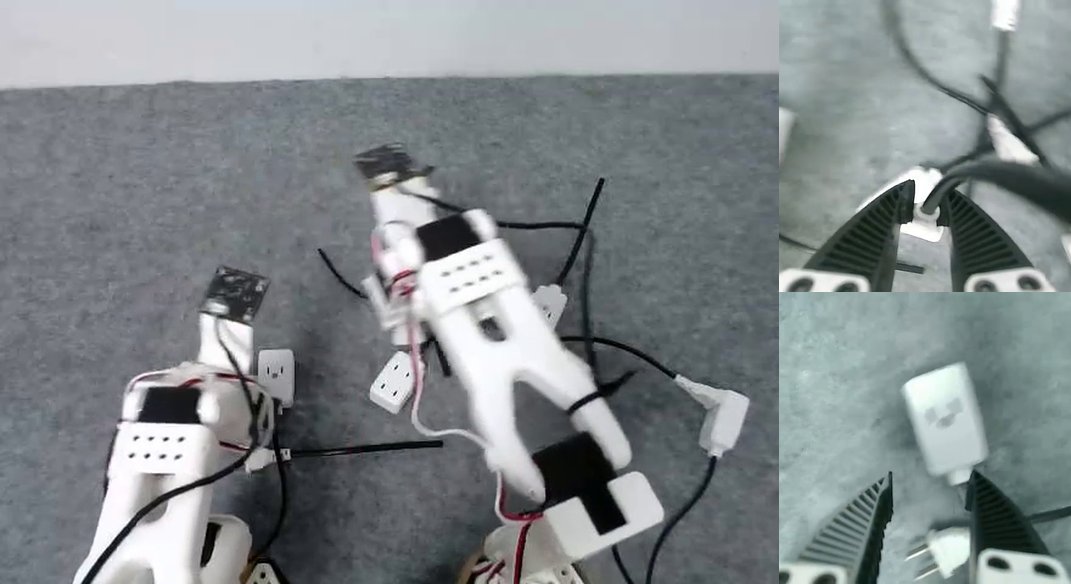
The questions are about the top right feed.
Question: which of pixel (991, 12) and the white plug @ (924, 214) does the camera see from farther away
Answer: pixel (991, 12)

Question: which of pixel (829, 86) and pixel (955, 204) does the camera see from farther away
Answer: pixel (829, 86)

Question: which of pixel (995, 254) and pixel (1025, 233) does the camera see from farther away
Answer: pixel (1025, 233)

Question: If I'm looking through this camera, how far away is pixel (841, 171)?
Answer: ~0.203 meters

Question: Estimate how far from the lens pixel (782, 192) is.
Answer: ~0.210 meters

Question: dist the white plug @ (924, 214) to pixel (955, 204)?
Answer: ~0.015 meters

